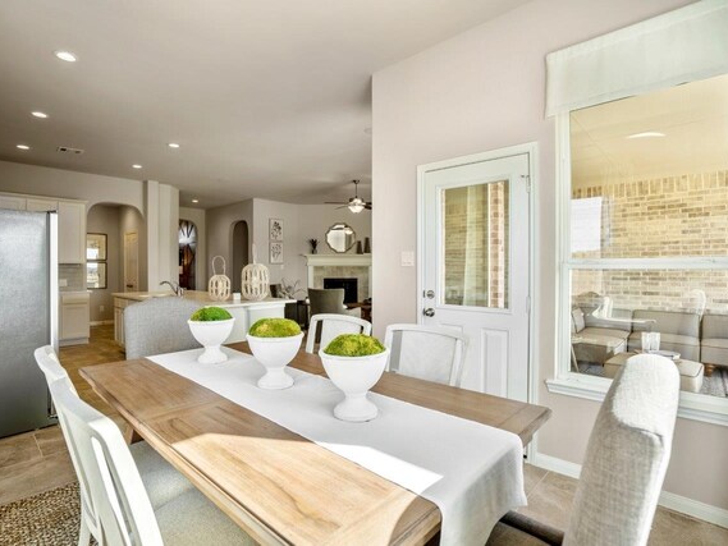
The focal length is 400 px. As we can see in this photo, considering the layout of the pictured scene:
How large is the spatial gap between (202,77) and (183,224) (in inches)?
313

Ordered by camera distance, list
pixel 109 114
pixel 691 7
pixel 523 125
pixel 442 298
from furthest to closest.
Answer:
pixel 109 114 → pixel 442 298 → pixel 523 125 → pixel 691 7

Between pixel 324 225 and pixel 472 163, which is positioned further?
pixel 324 225

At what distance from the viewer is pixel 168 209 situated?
7.49 meters

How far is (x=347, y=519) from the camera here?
0.74 metres

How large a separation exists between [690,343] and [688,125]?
1094mm

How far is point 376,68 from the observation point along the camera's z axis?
317cm

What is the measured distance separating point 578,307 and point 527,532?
153 cm

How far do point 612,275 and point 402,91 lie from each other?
6.43ft

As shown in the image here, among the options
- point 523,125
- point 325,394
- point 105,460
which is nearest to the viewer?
point 105,460

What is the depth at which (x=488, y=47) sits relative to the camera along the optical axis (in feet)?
8.49

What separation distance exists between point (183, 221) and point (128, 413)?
10010 mm

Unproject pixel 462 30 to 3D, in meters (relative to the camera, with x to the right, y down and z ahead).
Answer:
(0.66, -1.62, 2.67)

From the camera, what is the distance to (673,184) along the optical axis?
2.06 m

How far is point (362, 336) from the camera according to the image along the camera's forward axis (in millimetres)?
1216

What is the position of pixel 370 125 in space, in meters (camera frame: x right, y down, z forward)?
(0.07, -1.63, 4.45)

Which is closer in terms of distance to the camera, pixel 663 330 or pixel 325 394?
pixel 325 394

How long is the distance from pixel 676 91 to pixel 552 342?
1.45m

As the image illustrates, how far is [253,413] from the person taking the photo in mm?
1258

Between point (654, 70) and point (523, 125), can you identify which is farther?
point (523, 125)

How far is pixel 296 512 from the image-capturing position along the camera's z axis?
761 millimetres

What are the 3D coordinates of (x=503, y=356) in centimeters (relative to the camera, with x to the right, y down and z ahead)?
(88, 53, 254)

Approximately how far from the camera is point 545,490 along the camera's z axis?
7.10 feet
